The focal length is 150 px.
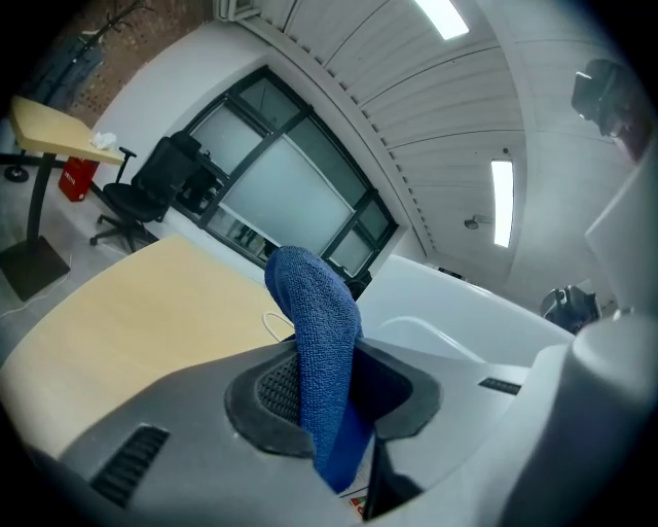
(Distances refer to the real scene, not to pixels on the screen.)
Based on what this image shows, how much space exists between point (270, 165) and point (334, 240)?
1.51 metres

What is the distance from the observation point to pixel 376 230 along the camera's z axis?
123.37 inches

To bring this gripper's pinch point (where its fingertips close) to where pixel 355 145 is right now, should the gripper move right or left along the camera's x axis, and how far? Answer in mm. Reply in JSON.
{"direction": "right", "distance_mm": 366}

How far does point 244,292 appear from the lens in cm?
46.9

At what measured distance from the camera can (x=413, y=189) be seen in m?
2.42

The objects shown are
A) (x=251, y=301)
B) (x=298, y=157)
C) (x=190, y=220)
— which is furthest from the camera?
(x=298, y=157)

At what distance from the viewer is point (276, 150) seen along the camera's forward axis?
1.81 meters

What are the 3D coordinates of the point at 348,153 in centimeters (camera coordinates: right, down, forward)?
(28.8, -179.8, 224.8)

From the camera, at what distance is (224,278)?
1.493ft

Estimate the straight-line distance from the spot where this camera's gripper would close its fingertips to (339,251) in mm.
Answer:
2717

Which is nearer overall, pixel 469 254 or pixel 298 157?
pixel 298 157

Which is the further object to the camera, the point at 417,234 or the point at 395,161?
the point at 417,234

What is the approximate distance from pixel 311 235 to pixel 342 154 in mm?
1447

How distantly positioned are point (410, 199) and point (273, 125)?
8.463ft

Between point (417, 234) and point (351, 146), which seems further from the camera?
point (417, 234)

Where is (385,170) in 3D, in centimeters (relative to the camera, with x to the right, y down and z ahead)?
(86.7, -147.5, 218.8)

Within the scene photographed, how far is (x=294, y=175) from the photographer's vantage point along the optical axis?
2050 mm

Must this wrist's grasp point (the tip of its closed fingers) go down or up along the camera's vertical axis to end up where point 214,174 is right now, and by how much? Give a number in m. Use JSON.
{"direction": "up", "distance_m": 1.153}

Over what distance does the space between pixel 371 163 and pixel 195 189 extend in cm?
252.5

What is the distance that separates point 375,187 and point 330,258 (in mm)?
1557

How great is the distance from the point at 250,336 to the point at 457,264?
411.0 centimetres

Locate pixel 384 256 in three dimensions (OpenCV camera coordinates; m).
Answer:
(1.079, -0.122, 3.038)

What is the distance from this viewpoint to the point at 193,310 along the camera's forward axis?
0.25 meters

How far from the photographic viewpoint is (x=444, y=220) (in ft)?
8.09

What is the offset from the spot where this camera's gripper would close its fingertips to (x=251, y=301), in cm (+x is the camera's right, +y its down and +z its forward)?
(-26.2, 6.9, 34.9)

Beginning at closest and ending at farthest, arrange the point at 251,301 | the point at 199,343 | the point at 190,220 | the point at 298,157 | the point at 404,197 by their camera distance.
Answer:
the point at 199,343
the point at 251,301
the point at 190,220
the point at 298,157
the point at 404,197

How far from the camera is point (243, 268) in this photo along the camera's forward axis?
1890 millimetres
